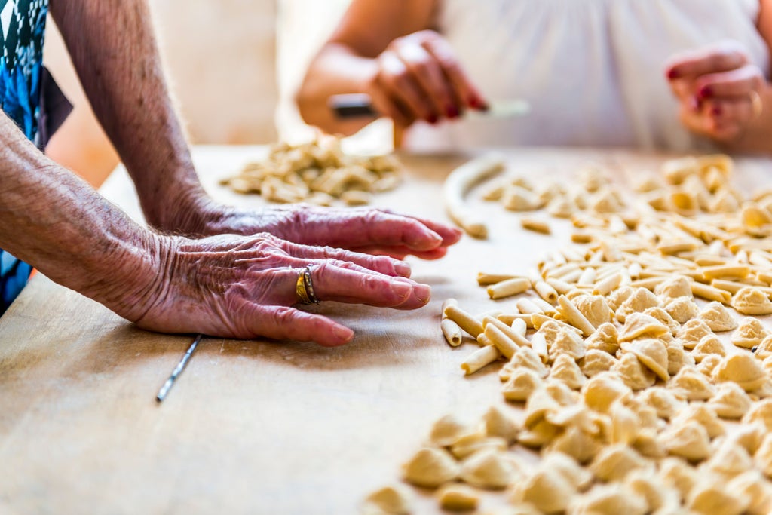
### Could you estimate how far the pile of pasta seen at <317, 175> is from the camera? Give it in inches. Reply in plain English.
In camera coordinates, the pile of pasta seen at <317, 175> has a depth of 38.3 in.

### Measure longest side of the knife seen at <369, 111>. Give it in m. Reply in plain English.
Judging from the image, the knife seen at <369, 111> is about 0.188 m long.

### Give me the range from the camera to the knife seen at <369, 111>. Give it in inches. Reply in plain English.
The z-distance from the camera to the knife seen at <369, 111> is 43.1 in.

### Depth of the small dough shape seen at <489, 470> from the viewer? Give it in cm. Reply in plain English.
Seen from the camera, the small dough shape seen at <489, 470> lies at a depth of 59.3 cm.

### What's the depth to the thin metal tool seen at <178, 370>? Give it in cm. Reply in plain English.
Relative to the camera, the thin metal tool seen at <178, 370> sits at a depth of 66.9 cm.

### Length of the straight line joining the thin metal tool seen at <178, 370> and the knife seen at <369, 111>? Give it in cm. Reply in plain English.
The distance of the thin metal tool seen at <178, 370> from the knife seen at <369, 111> is about 48.1 cm.

